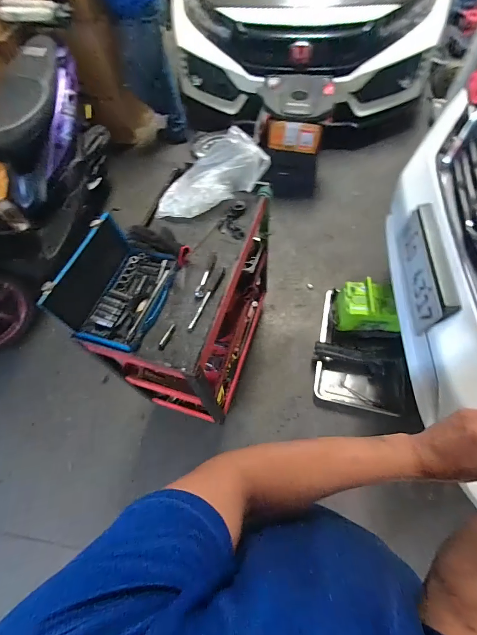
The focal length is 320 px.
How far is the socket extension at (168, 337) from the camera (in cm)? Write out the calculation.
Edge pixels: (175, 324), (158, 350)
True span across the view: about 7.9 cm
Apparent span = sqrt((175 - 158)^2 + (350 - 324)^2) = 31 px
Depth = focal length * true span / apparent span = 320 * 7.9 / 31 = 81.5 cm
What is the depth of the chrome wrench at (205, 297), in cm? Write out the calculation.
Edge pixels: (224, 268), (188, 331)
True span across the view: about 20.1 cm
Apparent span = sqrt((224 - 188)^2 + (331 - 268)^2) = 73 px
Depth = focal length * true span / apparent span = 320 * 20.1 / 73 = 88.1 cm
